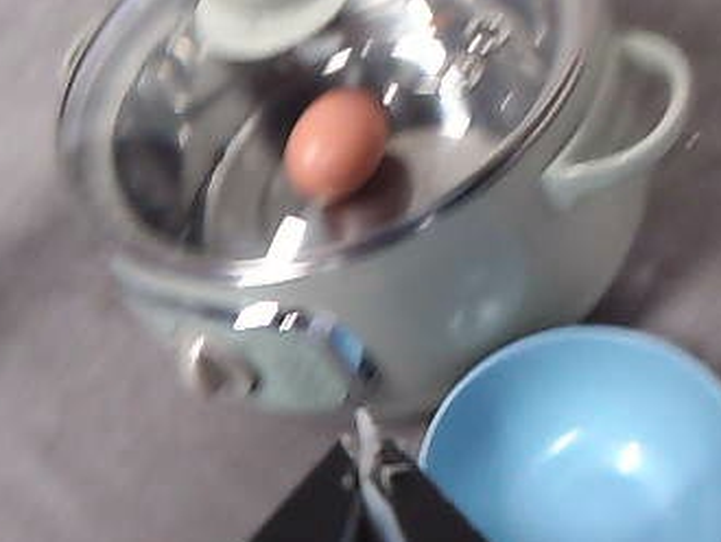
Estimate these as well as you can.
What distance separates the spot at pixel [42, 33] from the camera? 0.756 metres
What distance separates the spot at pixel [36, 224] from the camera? 0.629 metres
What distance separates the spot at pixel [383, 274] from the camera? 0.348 metres
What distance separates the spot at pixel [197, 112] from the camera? 0.492 metres
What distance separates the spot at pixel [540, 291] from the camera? 0.388 metres
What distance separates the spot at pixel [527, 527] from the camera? 0.389 metres
